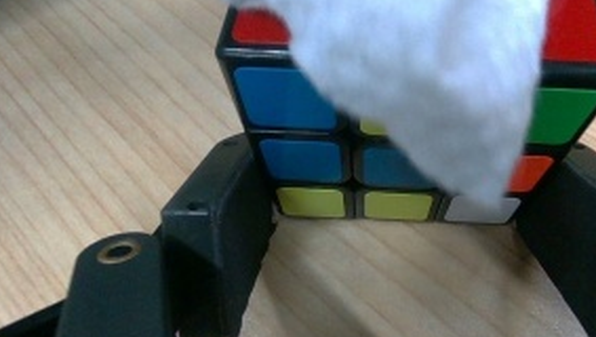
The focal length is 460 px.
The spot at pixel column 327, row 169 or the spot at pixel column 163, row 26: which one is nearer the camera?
The spot at pixel column 327, row 169, by the look of it.
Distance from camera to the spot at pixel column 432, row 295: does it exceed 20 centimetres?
Nope
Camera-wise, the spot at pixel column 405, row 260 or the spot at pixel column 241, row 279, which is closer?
The spot at pixel column 241, row 279 is closest.
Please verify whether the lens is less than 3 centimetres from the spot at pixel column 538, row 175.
Nope
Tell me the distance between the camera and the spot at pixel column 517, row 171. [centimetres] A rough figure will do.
The depth is 7 centimetres.
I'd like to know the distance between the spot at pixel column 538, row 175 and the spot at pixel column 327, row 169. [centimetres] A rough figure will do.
Straight line: 4 centimetres.
